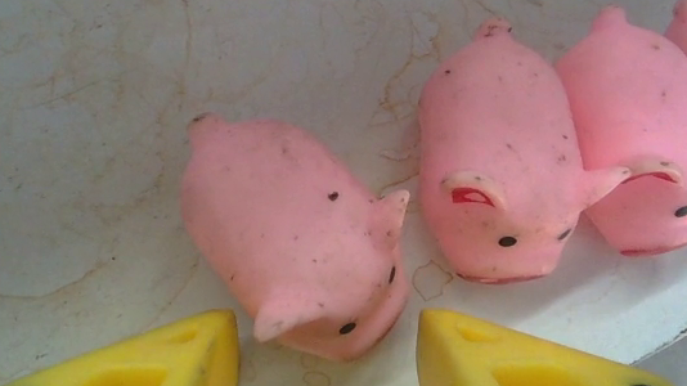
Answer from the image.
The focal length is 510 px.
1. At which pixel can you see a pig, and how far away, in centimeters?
column 293, row 239, 7.9 centimeters
